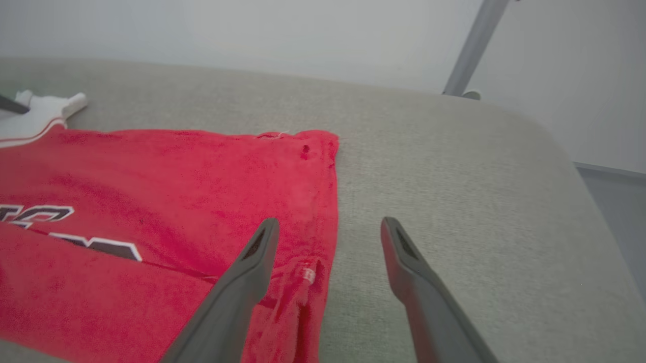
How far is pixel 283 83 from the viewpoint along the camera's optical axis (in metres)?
0.34

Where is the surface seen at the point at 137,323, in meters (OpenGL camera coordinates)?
(-0.116, -0.089, -0.152)

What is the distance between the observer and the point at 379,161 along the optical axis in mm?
253

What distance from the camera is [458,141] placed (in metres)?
0.28

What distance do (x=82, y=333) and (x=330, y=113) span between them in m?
0.28

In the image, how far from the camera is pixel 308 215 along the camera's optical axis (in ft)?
0.67

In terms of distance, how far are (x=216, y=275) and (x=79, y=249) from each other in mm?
103

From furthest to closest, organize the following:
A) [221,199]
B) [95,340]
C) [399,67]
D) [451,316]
1. [399,67]
2. [221,199]
3. [95,340]
4. [451,316]

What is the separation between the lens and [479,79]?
49.8 cm

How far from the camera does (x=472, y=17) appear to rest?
41.1 cm

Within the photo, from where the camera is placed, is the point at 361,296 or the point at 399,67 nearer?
the point at 361,296

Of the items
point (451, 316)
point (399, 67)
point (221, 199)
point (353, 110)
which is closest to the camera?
point (451, 316)

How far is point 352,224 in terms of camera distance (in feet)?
0.68

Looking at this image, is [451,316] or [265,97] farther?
[265,97]

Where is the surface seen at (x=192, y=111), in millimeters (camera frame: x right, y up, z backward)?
(-150, 80, -285)

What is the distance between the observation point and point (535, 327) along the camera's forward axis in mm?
170

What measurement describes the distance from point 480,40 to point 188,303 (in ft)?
1.88

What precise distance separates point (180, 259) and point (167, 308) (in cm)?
3.4

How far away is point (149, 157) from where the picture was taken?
0.23 metres

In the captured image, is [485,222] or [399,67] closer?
[485,222]

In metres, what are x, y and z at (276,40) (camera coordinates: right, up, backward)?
(-0.089, 0.268, -0.474)

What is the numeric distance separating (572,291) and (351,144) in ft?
0.73

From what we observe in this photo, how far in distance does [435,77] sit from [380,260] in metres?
0.45
